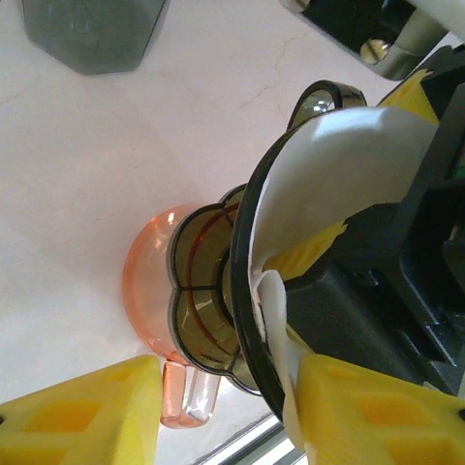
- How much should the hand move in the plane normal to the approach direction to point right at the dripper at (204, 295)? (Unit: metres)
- Move the gripper 0.010 metres left and 0.023 metres down.
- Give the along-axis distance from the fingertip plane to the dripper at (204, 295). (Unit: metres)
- The dripper at (204, 295) is 0.066 metres ahead.
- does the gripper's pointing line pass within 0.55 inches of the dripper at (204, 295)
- no
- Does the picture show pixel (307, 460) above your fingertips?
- No.
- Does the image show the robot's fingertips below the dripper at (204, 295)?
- Yes.
